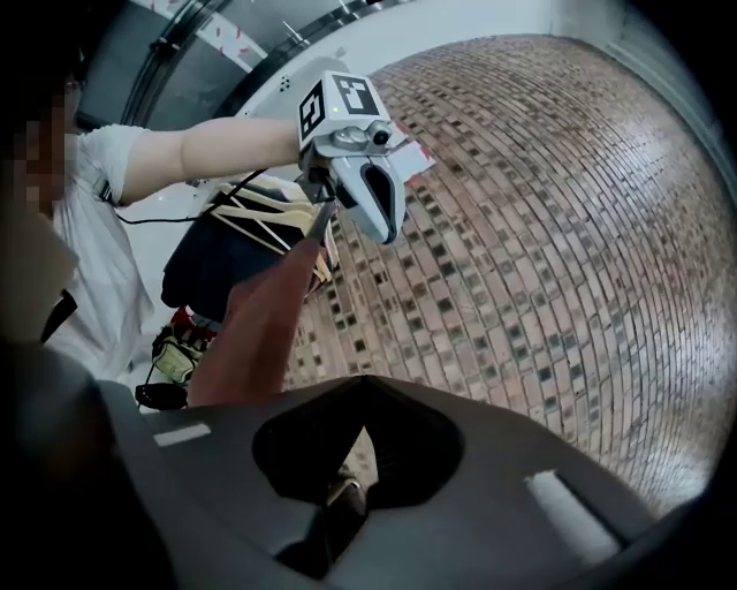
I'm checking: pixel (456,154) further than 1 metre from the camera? no
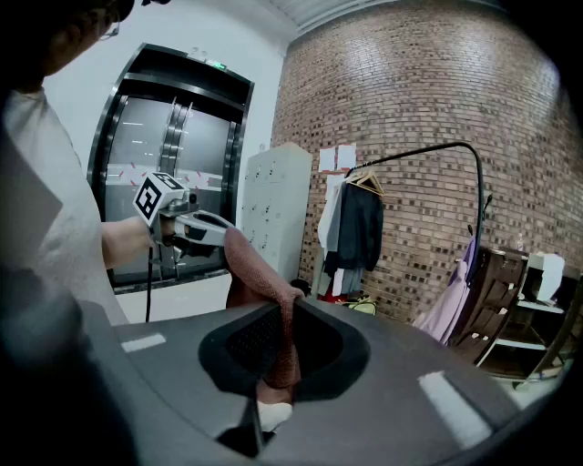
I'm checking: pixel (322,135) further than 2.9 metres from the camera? no
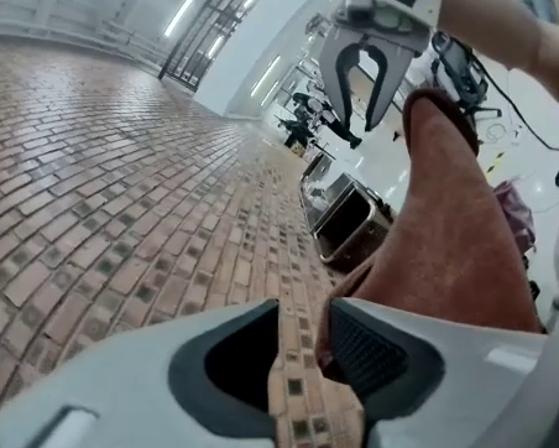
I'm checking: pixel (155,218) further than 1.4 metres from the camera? no
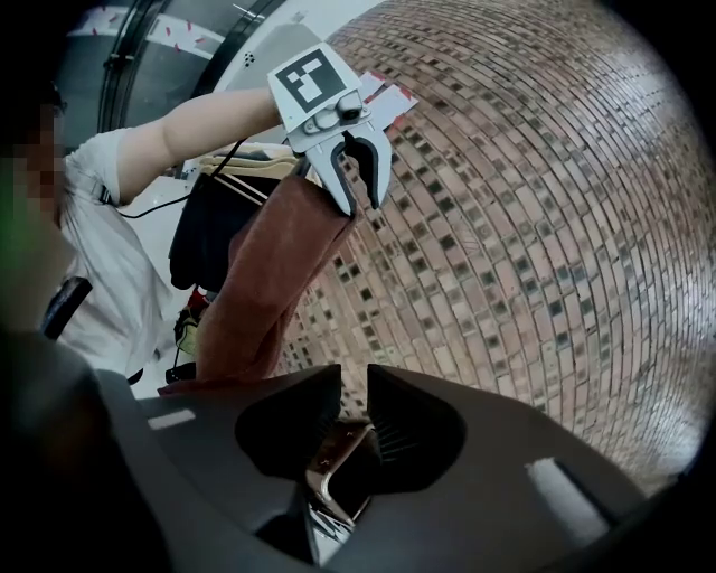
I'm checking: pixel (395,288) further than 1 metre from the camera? no
